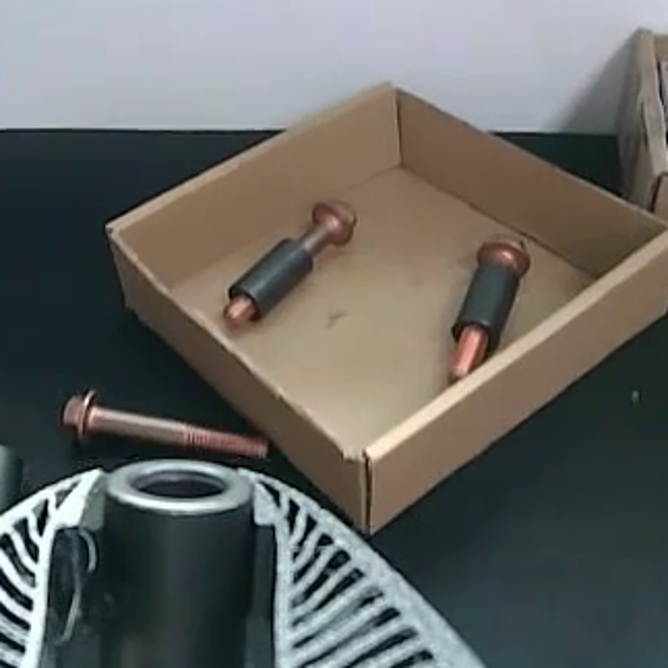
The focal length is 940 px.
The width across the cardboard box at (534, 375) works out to 15.7 centimetres.
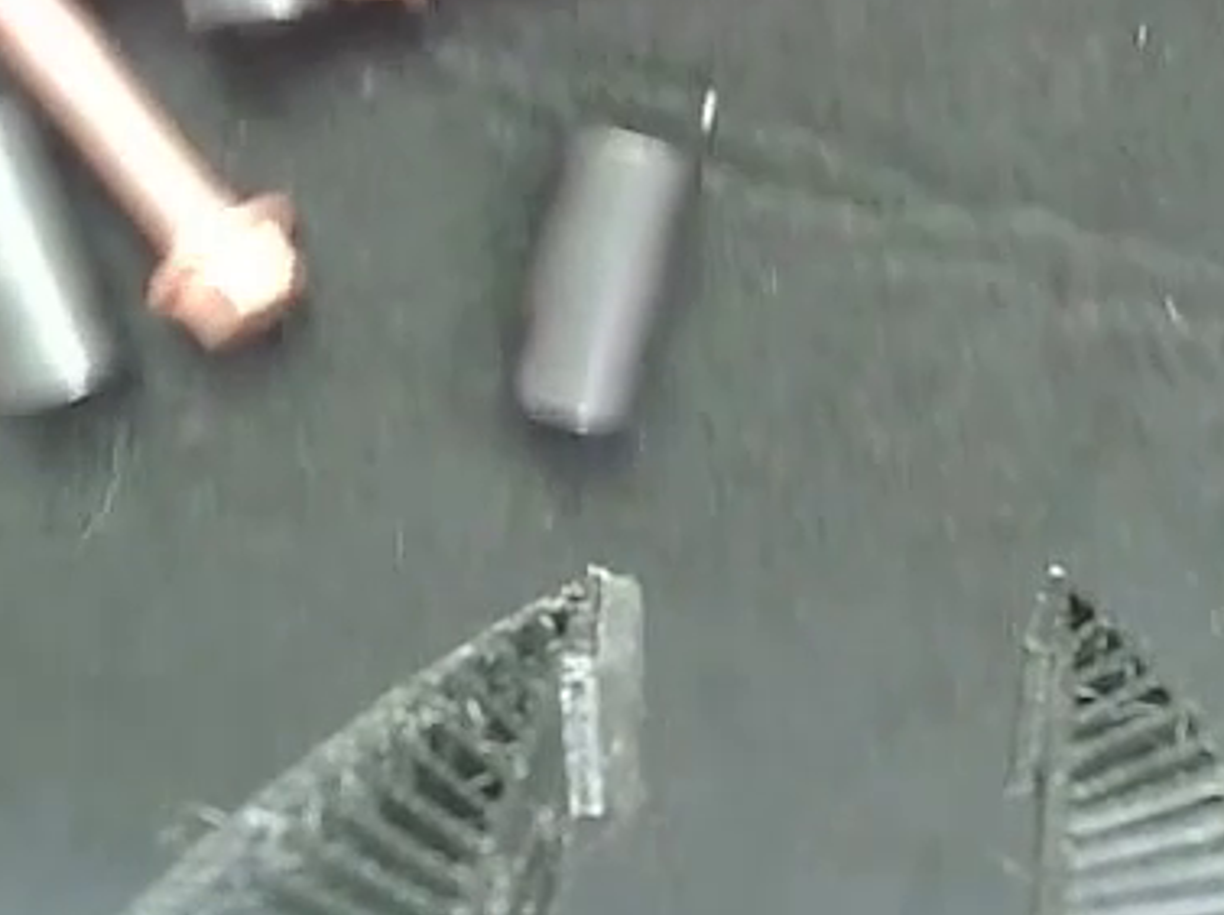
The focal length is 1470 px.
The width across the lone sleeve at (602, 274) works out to 1.8 centimetres.
